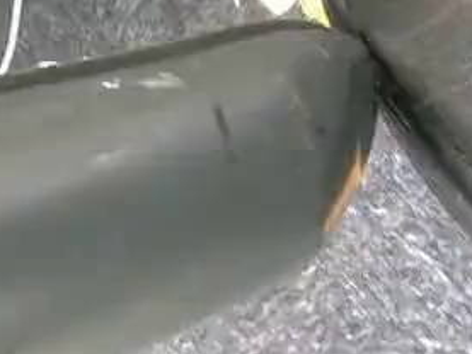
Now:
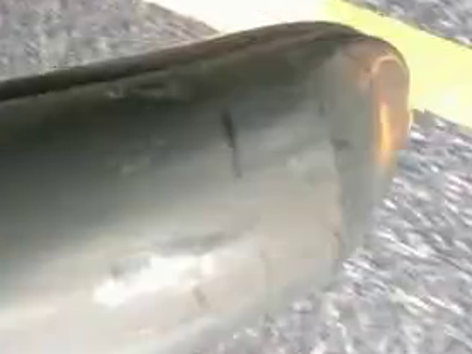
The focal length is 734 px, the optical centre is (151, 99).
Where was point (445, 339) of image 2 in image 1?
out of view
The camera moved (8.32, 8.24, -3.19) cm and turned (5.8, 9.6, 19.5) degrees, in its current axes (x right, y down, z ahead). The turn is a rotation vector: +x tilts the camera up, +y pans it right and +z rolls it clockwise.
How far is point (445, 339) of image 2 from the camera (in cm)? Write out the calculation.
Same point in image 1: out of view, so can't triangulate
Estimated depth: about 59.1 cm
